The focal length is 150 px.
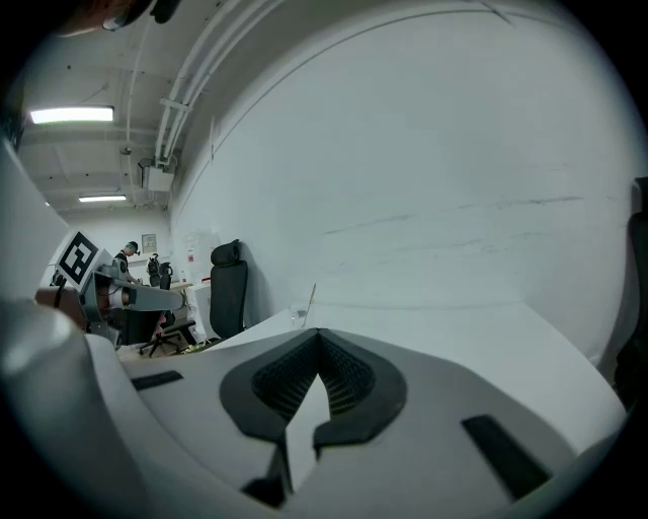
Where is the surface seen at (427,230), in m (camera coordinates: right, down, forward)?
(0.334, -0.079, 0.427)

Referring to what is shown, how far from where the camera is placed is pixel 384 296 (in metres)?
0.524

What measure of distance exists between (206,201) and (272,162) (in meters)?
1.206

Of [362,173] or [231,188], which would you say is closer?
[362,173]

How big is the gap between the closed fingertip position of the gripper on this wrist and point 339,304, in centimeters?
54.5

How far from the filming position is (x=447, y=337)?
285mm

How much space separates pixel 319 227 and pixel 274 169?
0.450 metres

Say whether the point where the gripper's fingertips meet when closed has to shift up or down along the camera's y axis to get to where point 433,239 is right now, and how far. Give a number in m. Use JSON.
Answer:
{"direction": "up", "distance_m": 0.103}

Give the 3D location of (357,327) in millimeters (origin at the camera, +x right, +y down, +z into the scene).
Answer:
(106, 217, 428)

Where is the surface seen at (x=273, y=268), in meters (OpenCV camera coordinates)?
(-0.275, 0.071, 0.840)

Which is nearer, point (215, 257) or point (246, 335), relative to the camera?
point (246, 335)

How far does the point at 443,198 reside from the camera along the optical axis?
1.269ft

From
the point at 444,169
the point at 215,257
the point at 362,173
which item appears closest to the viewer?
the point at 444,169

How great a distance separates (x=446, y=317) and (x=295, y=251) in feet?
2.148

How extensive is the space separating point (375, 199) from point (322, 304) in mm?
489

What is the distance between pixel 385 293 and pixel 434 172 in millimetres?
442

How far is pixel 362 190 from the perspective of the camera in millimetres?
527

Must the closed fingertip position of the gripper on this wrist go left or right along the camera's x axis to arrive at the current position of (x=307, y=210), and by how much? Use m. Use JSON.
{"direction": "left", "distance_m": 0.062}

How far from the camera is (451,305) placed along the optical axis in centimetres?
40.2

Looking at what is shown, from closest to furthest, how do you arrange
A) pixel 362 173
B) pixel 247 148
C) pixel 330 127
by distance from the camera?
pixel 362 173 → pixel 330 127 → pixel 247 148

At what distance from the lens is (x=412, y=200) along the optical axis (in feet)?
1.446

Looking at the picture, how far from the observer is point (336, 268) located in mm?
621

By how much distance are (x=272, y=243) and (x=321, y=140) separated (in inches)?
22.61

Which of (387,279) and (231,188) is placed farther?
(231,188)

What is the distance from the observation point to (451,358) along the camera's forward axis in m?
0.220

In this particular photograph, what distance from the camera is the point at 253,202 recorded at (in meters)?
0.892

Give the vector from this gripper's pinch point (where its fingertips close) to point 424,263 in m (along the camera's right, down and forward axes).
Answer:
(0.337, -0.029, 0.335)
